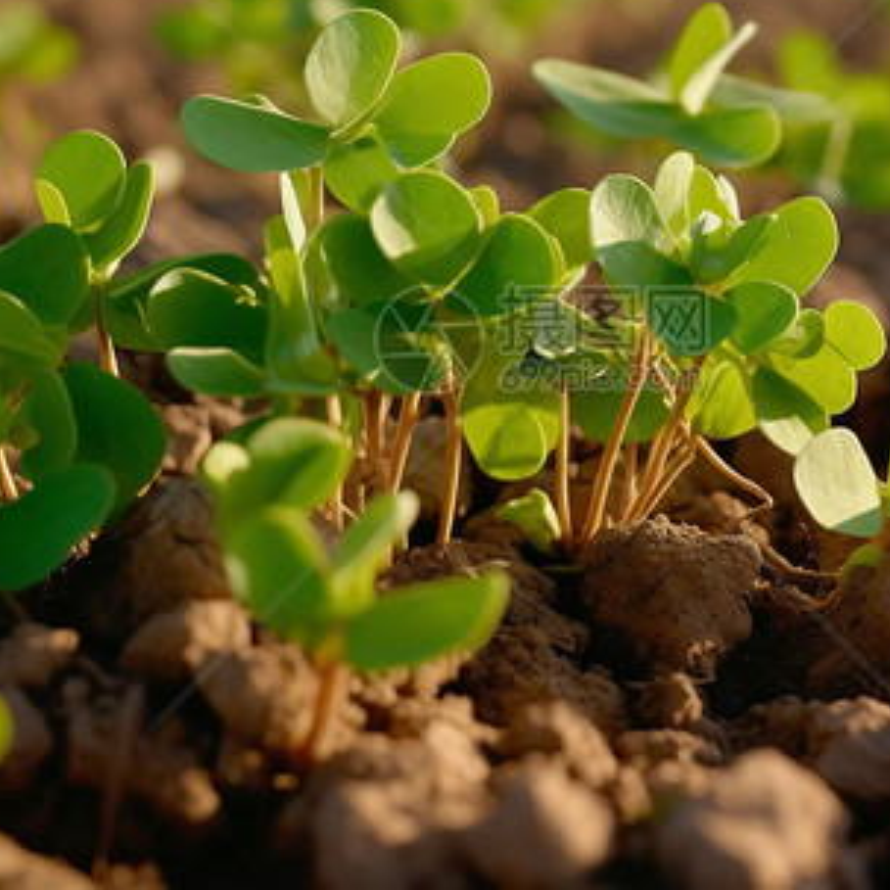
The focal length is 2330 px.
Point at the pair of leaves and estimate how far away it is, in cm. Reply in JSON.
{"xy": [339, 574], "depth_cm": 25.4}
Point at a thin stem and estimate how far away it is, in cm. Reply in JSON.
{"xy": [615, 439], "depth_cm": 31.4}
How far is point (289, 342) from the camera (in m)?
0.283
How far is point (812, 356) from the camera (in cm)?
30.9
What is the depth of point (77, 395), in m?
0.295
